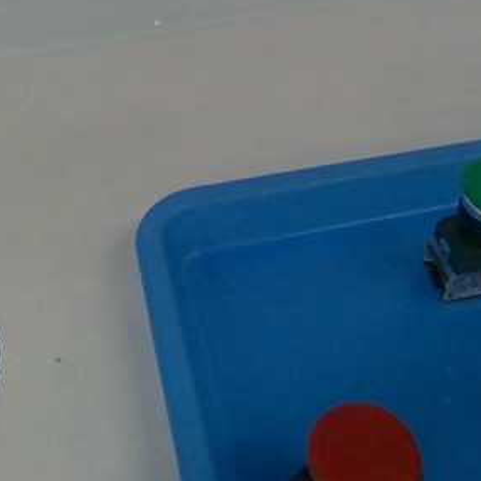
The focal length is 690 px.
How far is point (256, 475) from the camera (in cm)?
29.6
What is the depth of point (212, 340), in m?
0.345
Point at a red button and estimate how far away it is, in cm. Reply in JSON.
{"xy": [364, 454], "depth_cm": 22.7}
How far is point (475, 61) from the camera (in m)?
0.530
